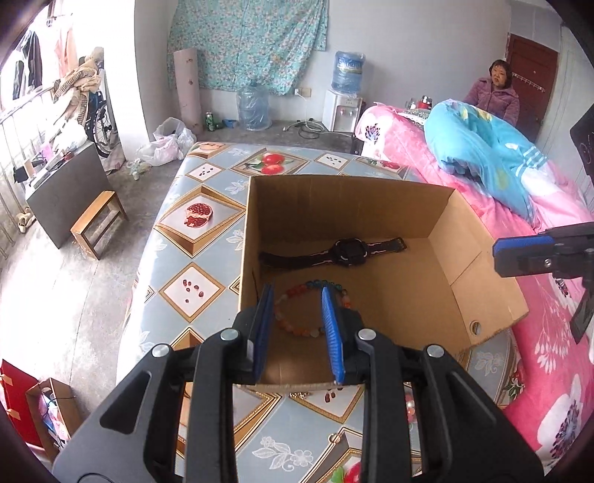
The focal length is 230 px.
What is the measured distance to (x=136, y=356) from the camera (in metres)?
0.196

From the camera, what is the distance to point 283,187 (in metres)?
0.268

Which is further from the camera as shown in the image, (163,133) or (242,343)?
(163,133)

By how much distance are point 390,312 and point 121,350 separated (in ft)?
1.184

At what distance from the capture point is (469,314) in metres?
0.242

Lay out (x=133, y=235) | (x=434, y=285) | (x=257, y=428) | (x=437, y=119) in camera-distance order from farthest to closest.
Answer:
(x=133, y=235) > (x=437, y=119) > (x=434, y=285) > (x=257, y=428)

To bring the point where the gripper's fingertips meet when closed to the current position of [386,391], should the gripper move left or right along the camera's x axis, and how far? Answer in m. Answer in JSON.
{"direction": "right", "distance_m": 0.025}

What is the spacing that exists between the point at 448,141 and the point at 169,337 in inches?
25.78

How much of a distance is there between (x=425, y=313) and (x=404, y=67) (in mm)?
2221

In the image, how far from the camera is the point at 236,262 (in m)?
0.310

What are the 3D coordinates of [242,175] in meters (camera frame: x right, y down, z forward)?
(-0.117, -0.128, 0.454)

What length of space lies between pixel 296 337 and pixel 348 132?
2.057m

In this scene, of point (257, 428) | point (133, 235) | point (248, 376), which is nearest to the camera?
point (248, 376)

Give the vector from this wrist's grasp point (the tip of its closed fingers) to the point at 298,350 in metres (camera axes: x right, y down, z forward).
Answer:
(0.000, 0.092, 0.102)

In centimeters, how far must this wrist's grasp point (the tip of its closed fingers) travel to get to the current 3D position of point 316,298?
15.4

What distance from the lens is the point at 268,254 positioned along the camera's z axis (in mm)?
296

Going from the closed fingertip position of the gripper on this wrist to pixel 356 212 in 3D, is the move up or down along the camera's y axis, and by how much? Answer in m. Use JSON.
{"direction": "up", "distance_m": 0.068}

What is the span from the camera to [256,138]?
5.517 feet

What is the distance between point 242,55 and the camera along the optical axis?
1.434m

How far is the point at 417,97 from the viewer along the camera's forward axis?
67.91 inches

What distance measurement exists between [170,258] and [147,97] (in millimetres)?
1634

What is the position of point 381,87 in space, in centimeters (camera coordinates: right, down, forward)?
(76.7, -139.5, 169.3)

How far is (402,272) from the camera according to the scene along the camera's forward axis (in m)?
0.314

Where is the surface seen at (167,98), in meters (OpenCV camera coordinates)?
(-1.117, -1.182, 1.444)

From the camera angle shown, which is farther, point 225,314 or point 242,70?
point 242,70

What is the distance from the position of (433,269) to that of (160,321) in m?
0.403

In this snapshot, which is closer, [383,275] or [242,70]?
[383,275]
